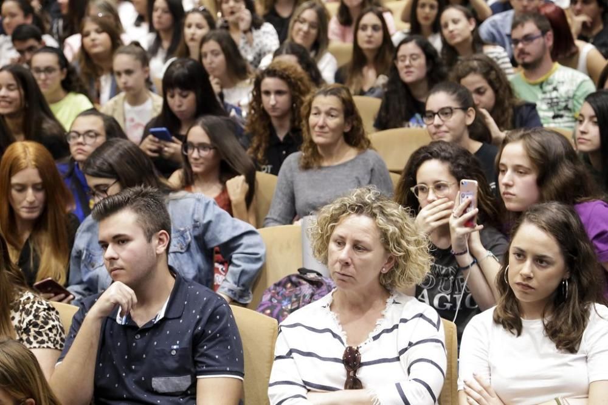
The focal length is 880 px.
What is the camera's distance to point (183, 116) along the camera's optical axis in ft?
15.5

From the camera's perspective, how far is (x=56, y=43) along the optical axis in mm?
7016

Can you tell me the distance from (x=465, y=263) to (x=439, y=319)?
0.46 metres

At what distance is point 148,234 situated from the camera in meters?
2.67

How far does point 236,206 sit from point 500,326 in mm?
1685

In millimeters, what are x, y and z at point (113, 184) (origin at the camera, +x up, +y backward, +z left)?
(67, -3379, 729)

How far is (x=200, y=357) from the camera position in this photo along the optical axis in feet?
8.38

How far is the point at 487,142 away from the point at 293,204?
3.16 ft

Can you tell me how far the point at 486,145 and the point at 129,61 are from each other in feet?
7.86

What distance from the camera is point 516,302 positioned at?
8.21 feet

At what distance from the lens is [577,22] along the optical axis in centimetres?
566

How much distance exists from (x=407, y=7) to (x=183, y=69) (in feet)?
7.93

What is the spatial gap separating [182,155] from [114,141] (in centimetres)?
81

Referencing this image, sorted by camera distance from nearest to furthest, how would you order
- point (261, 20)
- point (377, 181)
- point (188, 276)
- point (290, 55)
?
1. point (188, 276)
2. point (377, 181)
3. point (290, 55)
4. point (261, 20)

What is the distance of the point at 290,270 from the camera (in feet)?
11.0

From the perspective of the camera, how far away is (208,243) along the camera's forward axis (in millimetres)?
3322

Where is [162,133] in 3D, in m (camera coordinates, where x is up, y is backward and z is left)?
(0.35, -4.51, 0.72)

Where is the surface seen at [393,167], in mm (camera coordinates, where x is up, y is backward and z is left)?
(176, -4488, -456)

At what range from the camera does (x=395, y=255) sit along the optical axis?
2.50m

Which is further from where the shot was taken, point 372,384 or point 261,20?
point 261,20

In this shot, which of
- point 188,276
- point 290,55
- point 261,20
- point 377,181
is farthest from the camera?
point 261,20

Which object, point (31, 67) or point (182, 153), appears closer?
point (182, 153)
